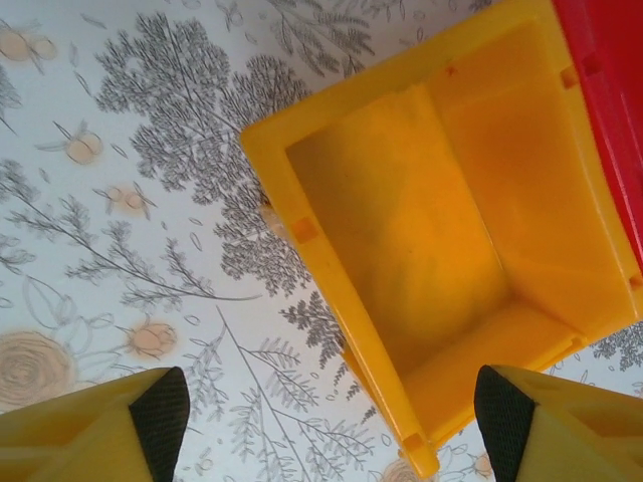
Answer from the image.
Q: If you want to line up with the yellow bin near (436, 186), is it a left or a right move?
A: right
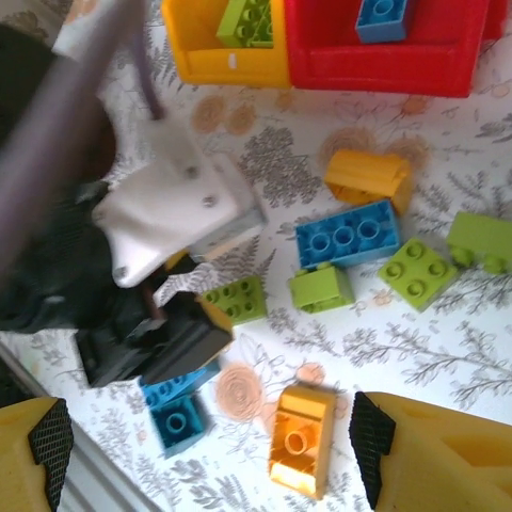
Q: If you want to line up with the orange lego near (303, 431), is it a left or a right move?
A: right
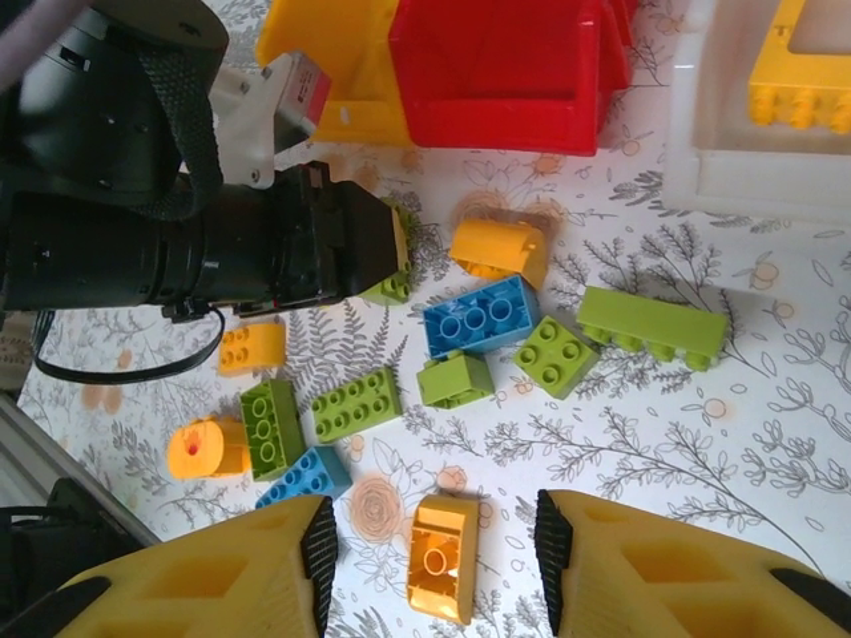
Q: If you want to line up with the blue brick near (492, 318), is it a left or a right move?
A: right
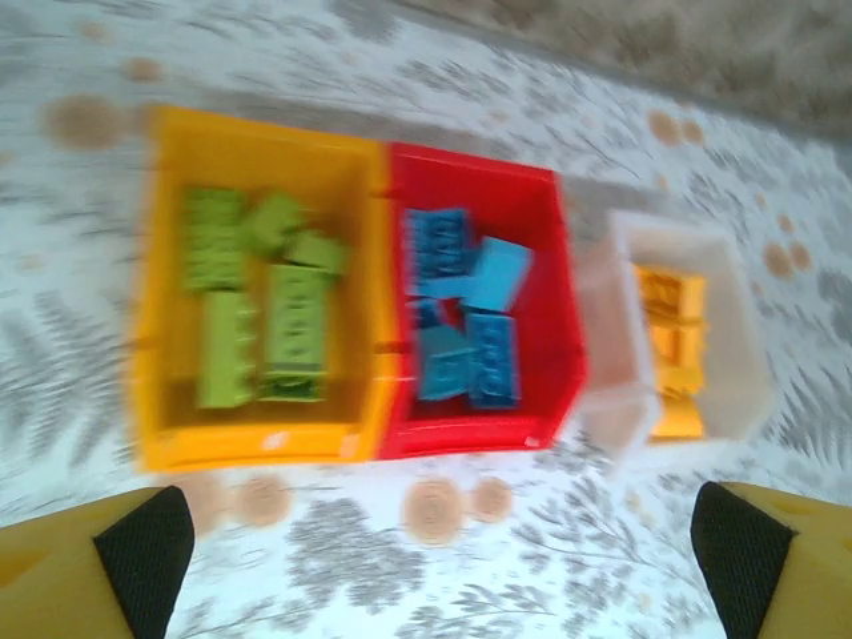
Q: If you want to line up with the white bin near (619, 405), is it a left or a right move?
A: right
